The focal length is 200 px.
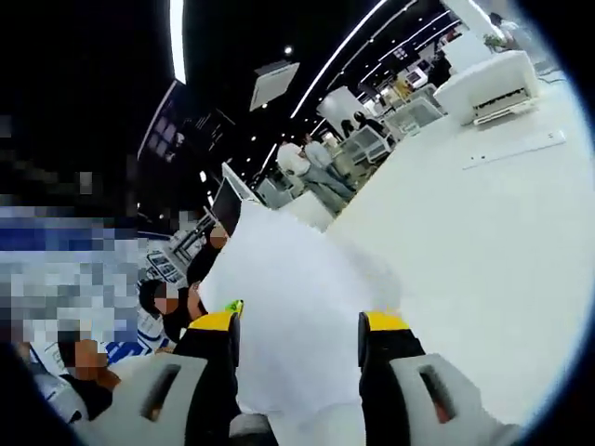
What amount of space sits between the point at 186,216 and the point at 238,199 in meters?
4.503

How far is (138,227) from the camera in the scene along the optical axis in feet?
10.334

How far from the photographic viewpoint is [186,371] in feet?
0.155

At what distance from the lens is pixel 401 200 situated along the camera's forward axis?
425 millimetres

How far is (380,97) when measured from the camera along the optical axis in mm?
2631

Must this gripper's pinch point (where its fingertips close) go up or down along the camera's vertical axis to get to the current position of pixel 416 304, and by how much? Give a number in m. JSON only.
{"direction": "down", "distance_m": 0.037}

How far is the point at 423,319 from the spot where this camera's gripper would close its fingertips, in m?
0.140

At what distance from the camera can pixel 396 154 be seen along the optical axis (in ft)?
2.465

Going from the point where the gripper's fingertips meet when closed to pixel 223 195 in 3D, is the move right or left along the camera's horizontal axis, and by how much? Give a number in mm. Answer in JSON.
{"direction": "left", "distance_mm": 320}

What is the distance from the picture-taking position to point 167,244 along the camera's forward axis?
168.32 inches

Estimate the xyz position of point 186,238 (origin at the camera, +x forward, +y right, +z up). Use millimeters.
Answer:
(4391, -2832, -309)

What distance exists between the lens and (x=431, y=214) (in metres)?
0.294

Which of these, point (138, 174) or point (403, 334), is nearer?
point (403, 334)

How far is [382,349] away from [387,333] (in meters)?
0.013

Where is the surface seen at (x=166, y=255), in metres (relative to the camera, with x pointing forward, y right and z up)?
(3.659, -2.952, -0.672)

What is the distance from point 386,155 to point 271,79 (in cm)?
222.4

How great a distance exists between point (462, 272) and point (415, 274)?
7.4 cm

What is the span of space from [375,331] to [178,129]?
86.6 cm

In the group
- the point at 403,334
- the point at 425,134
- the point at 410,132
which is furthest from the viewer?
the point at 410,132

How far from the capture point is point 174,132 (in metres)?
0.616

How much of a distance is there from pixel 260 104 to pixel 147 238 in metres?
3.574

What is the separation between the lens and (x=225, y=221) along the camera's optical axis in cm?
89.6

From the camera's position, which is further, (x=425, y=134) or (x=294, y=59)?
(x=294, y=59)

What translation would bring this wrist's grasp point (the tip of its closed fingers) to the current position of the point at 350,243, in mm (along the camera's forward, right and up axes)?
(332, 114, 13)

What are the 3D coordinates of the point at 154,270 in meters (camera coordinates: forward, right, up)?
(2.611, -2.432, -0.759)

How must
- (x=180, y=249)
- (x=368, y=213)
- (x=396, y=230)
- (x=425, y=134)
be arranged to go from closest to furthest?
1. (x=396, y=230)
2. (x=368, y=213)
3. (x=425, y=134)
4. (x=180, y=249)

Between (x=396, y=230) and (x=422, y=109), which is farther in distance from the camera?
(x=422, y=109)
